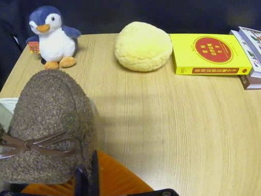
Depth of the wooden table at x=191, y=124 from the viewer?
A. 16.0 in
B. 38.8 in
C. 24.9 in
A.
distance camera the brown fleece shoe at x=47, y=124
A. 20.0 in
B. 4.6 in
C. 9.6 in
B.
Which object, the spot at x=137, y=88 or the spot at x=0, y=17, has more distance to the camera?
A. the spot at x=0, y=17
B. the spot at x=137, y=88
A.
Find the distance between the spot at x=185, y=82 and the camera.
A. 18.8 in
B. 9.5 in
A.
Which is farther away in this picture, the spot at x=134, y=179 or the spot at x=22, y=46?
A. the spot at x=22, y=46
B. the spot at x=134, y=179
A.
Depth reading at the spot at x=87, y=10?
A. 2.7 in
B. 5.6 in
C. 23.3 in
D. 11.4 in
C.
